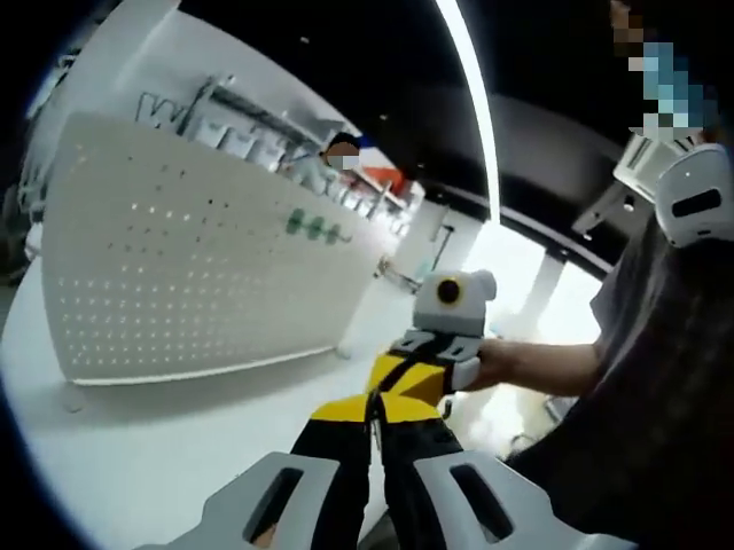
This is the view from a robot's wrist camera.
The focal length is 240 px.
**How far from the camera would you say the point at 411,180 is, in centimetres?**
483.8 centimetres

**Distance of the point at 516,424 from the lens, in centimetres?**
174.3 centimetres

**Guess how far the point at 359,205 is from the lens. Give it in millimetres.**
3527 millimetres

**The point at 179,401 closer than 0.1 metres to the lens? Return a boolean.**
False

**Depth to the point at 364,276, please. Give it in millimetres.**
642 millimetres

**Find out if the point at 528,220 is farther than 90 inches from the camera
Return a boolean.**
True

